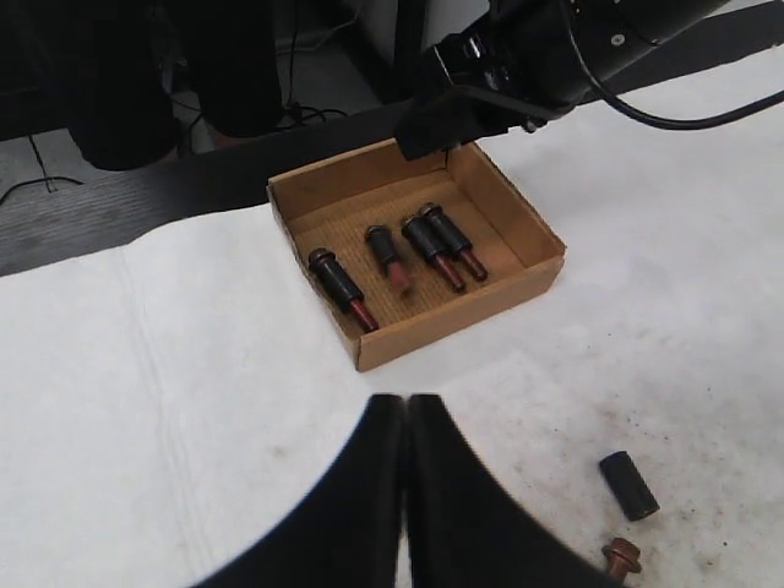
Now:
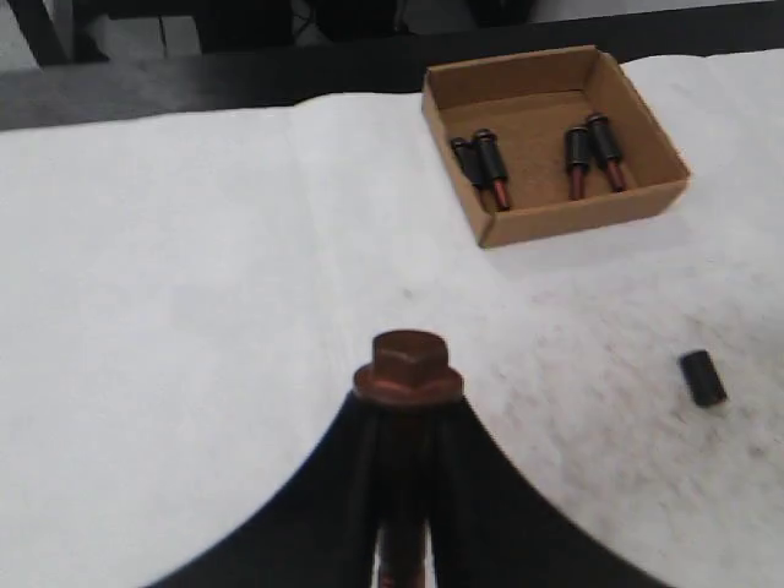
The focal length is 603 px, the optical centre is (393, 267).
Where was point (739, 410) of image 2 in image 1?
[677, 515]
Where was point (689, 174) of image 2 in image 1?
[564, 247]
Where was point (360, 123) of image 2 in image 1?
[208, 249]
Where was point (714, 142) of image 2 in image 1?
[594, 199]
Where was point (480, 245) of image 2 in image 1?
[358, 369]
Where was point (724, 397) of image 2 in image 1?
[655, 506]
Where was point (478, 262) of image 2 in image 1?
[357, 391]
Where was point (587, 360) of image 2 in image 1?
hidden
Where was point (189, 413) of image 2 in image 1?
out of view
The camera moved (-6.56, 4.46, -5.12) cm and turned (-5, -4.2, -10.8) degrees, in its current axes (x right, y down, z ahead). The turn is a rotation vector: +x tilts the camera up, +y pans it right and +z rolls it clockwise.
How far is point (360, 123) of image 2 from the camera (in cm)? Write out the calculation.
Match in image 1: (208, 249)
Lens distortion: small
Without the rotation = (208, 249) rotated by (5, 4.2, 10.8) degrees = (265, 167)
Disparity in x = 265 - 360 = -95 px
Pixels from centre = 265 - 393 = -128 px
Depth = (focal length · move right - pixels from centre · move ahead) / disparity = (603 · (-6.56) - (-128) · (-5.12)) / (-95) = (-3955.68 - 655.36) / (-95) = -4611.04 / (-95) = 48.5 cm
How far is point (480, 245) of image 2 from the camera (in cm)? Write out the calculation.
Match in image 1: (358, 369)
Lens distortion: small
Without the rotation = (358, 369) rotated by (5, 4.2, 10.8) degrees = (389, 312)
Disparity in x = 389 - 480 = -91 px
Pixels from centre = 389 - 393 = -4 px
Depth = (focal length · move right - pixels from centre · move ahead) / disparity = (603 · (-6.56) - (-4) · (-5.12)) / (-91) = (-3955.68 - 20.48) / (-91) = -3976.16 / (-91) = 43.7 cm
